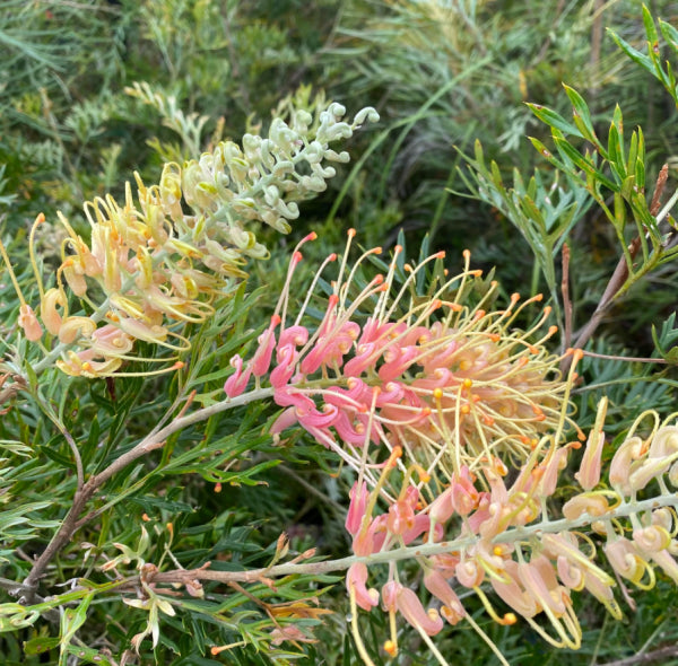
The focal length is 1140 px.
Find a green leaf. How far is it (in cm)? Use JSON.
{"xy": [582, 116], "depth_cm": 40.9}
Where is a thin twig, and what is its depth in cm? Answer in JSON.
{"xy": [113, 470], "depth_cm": 40.7}
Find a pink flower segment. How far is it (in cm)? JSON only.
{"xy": [408, 368], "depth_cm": 43.9}
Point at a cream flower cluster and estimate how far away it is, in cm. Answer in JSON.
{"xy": [180, 242], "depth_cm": 38.1}
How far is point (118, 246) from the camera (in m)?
0.40
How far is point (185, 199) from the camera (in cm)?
39.0
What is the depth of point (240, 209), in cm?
38.7
